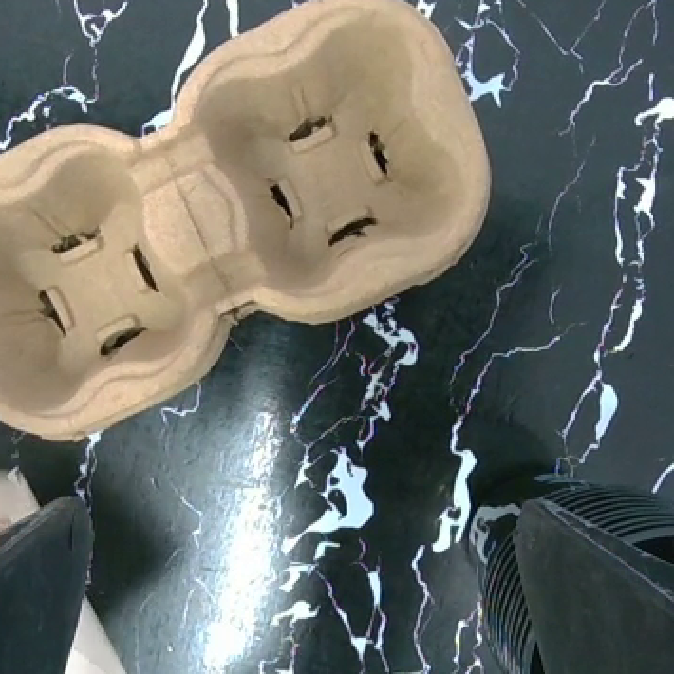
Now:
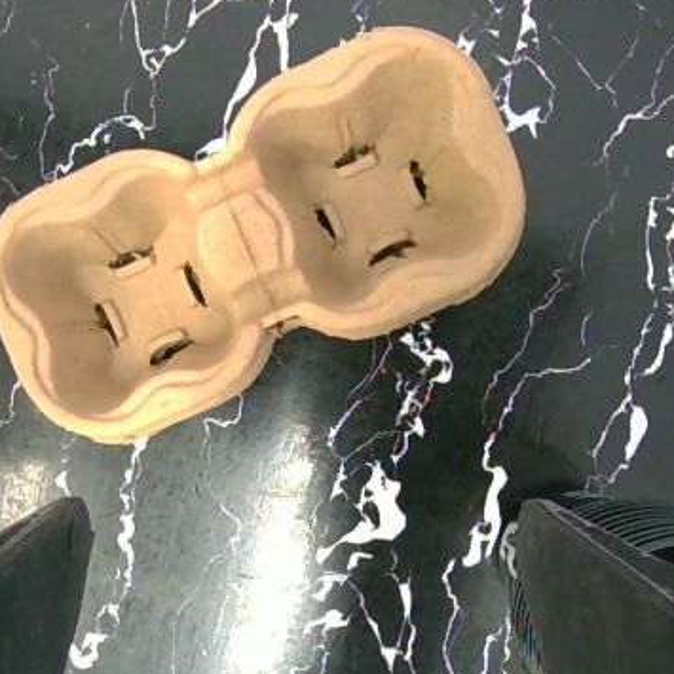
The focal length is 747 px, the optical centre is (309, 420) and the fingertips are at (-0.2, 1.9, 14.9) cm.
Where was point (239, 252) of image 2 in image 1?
[189, 234]
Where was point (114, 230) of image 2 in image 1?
[56, 212]
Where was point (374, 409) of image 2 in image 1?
[338, 393]
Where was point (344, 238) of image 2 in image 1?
[301, 216]
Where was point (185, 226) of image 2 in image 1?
[131, 207]
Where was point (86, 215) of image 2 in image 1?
[23, 197]
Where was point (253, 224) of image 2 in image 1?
[203, 205]
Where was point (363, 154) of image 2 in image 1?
[319, 126]
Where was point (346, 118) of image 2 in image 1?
[300, 88]
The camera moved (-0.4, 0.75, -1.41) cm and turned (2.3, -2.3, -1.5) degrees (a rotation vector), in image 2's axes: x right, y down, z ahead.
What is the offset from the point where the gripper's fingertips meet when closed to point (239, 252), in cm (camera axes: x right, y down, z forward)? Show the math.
Match in image 1: (189, 234)
Lens distortion: small
Corrected for the turn = (189, 234) rotated by (-2.3, 2.3, 1.5) degrees = (225, 264)
Shift in x = 225 - 239 = -14 px
Pixels from centre = 225 - 309 = -84 px
Depth = (focal length * move right - pixels from centre * move ahead) / shift = (747 * (-0.4) - (-84) * (-1.41)) / (-14) = (-298.8 - 118.44) / (-14) = -417.24 / (-14) = 29.8 cm
Right of the camera = (x - centre x) * depth / focal length = (239 - 309) * 29.8 / 747 = -2.8 cm
Down from the camera = (y - centre y) * depth / focal length = (252 - 420) * 29.8 / 747 = -6.7 cm
From the fingertips = (right, down, depth) - fingertips = (-2.8, -6.7, 29.8) - (-0.2, 1.9, 14.9) = (-2.6, -8.6, 14.9) cm
Between the fingers? no
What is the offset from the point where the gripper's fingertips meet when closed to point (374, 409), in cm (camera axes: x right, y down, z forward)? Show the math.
Match in image 1: (338, 393)
Lens distortion: small
Corrected for the turn = (338, 393) rotated by (-2.3, 2.3, 1.5) degrees = (368, 424)
Shift in y = 424 - 409 = 15 px
Pixels from centre = 424 - 420 = 4 px
Depth = (focal length * move down - pixels from centre * move ahead) / shift = (747 * 0.75 - 4 * (-1.41)) / 15 = (560.25 - (-5.64)) / 15 = 565.89 / 15 = 37.7 cm
Right of the camera = (x - centre x) * depth / focal length = (374 - 309) * 37.7 / 747 = 3.3 cm
Down from the camera = (y - centre y) * depth / focal length = (409 - 420) * 37.7 / 747 = -0.6 cm
From the fingertips = (right, down, depth) - fingertips = (3.3, -0.6, 37.7) - (-0.2, 1.9, 14.9) = (3.5, -2.5, 22.8) cm
Between the fingers? no
